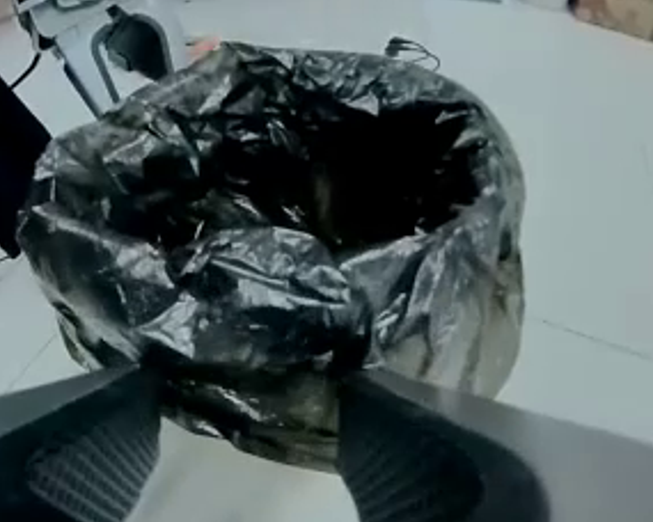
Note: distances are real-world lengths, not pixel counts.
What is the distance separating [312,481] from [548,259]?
1.401 ft

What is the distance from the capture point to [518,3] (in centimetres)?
105.7

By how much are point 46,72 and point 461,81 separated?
156.3 cm

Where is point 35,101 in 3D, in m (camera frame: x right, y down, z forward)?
(-1.023, -0.545, 0.865)

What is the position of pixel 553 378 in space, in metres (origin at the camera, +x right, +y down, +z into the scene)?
(0.277, 0.148, 0.400)

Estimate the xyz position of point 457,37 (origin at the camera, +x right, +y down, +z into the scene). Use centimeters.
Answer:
(41.4, -63.4, 88.8)

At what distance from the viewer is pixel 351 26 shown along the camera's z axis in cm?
97.5

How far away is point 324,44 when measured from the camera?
2.977 ft

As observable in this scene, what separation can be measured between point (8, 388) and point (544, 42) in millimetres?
1493

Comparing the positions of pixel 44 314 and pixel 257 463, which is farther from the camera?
pixel 44 314

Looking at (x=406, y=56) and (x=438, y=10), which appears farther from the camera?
(x=438, y=10)

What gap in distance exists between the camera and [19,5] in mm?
147

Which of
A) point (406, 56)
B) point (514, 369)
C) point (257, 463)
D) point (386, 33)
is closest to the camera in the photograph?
point (257, 463)

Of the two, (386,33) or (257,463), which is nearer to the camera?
(257,463)

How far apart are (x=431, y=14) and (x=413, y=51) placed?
377 mm

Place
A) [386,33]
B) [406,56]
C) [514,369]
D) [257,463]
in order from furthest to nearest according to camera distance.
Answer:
[386,33] → [406,56] → [514,369] → [257,463]

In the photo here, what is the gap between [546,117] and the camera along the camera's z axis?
0.666 metres

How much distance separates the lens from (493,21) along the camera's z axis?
0.953 m

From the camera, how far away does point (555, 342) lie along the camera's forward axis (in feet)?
1.391

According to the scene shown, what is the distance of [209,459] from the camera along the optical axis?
360mm

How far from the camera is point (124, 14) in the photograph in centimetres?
20.0

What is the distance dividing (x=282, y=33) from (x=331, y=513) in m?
1.214

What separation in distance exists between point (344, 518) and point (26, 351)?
1.606ft
